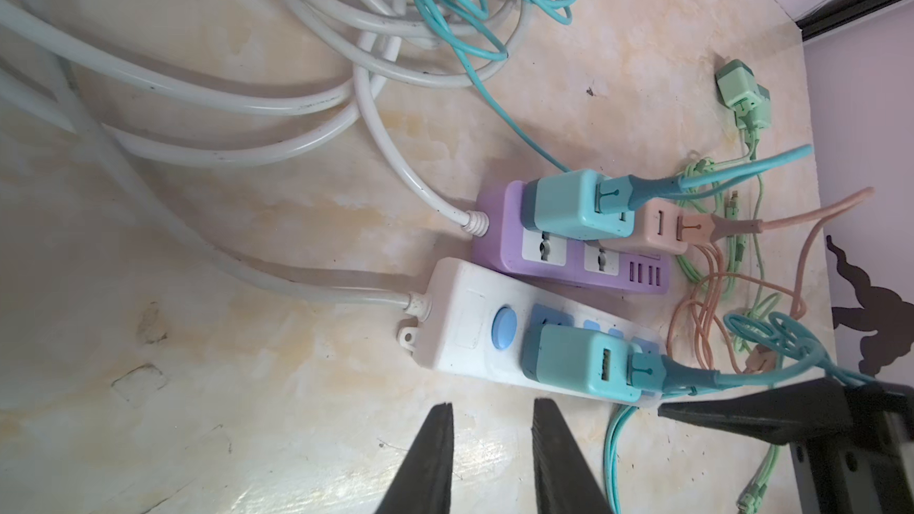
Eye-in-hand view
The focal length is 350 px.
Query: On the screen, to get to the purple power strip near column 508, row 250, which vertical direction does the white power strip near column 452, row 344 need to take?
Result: Up
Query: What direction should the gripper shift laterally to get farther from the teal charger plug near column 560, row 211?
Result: Left
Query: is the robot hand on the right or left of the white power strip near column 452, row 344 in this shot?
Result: Right
